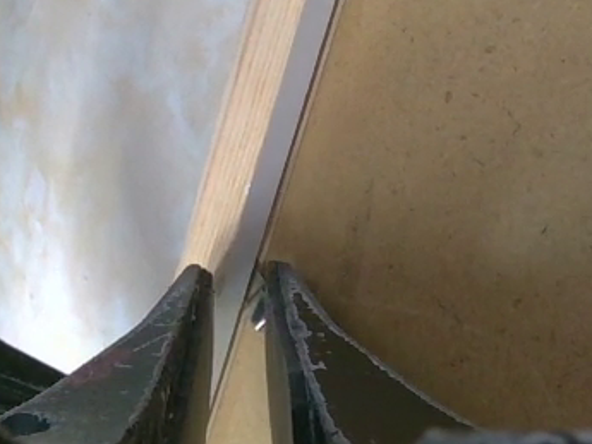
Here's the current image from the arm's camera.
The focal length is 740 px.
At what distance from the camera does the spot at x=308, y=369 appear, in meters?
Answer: 0.092
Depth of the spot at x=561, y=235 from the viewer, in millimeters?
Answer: 112
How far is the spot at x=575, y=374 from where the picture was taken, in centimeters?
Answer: 11.2
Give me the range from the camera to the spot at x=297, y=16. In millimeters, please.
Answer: 132
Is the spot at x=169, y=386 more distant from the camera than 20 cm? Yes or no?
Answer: no
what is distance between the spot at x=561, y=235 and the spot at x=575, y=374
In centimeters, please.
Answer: 2.0
